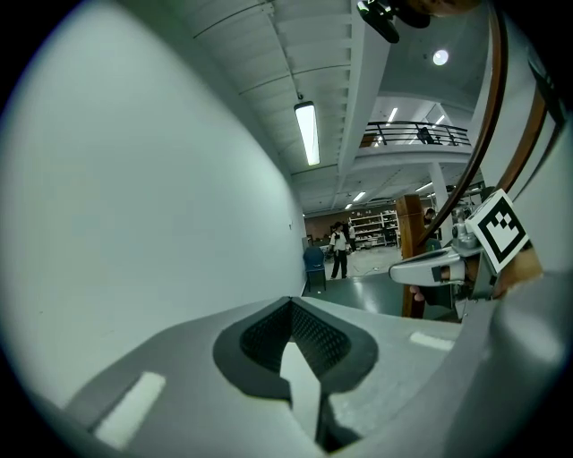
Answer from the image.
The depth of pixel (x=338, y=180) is 318.4 cm.
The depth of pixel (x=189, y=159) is 49.3 cm.
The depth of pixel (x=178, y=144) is 43.0 cm.
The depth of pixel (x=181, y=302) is 36.9 cm.
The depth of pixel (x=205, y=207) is 57.4 cm.
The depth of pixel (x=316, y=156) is 176.9 cm.
